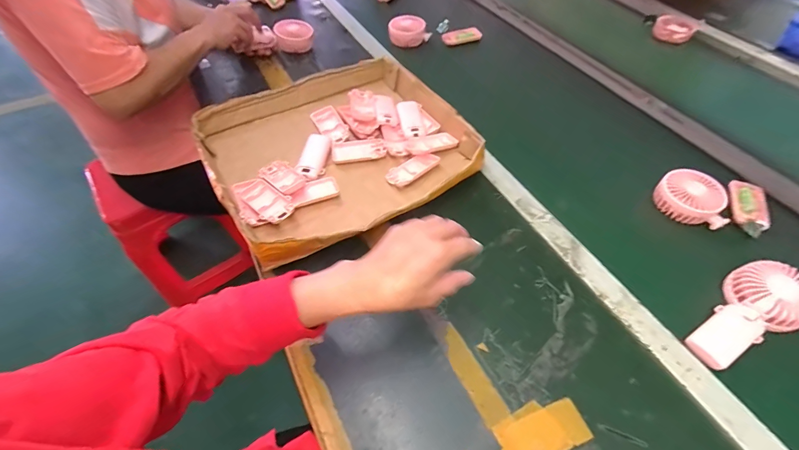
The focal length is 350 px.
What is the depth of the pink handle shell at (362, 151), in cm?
64.0
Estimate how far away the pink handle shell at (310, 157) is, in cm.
61.6
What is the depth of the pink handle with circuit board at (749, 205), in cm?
56.3
